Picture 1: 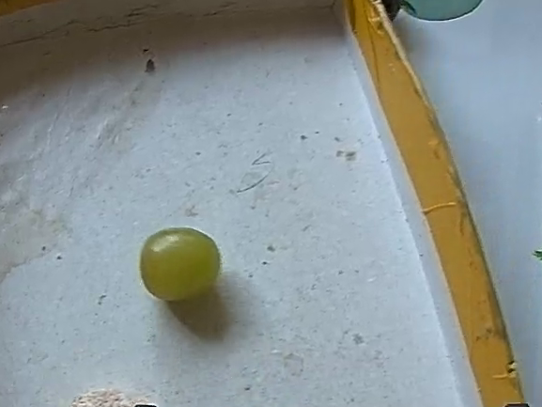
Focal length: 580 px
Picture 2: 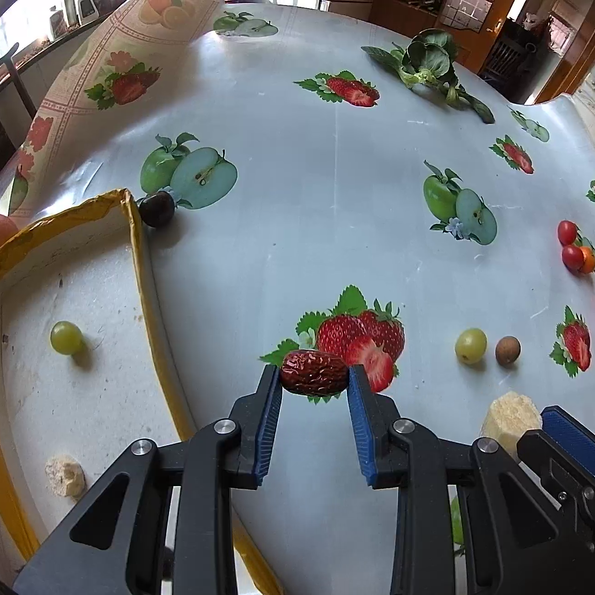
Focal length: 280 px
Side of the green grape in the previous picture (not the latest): left.
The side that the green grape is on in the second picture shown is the right.
